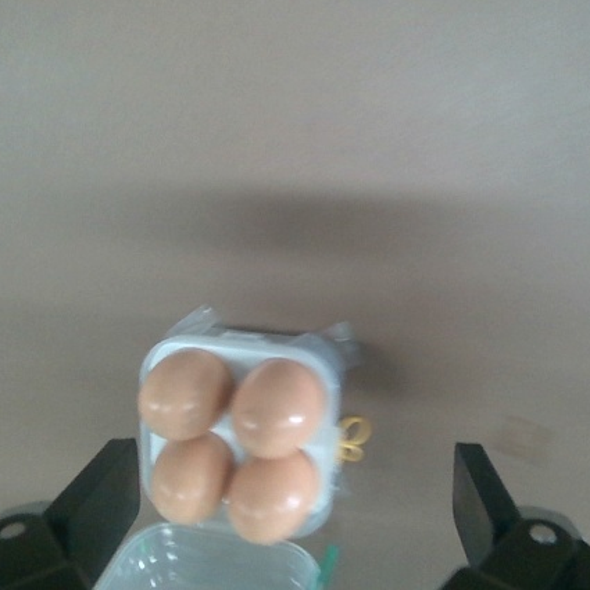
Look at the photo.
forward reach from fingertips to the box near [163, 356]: 11 centimetres
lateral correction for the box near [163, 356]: Left
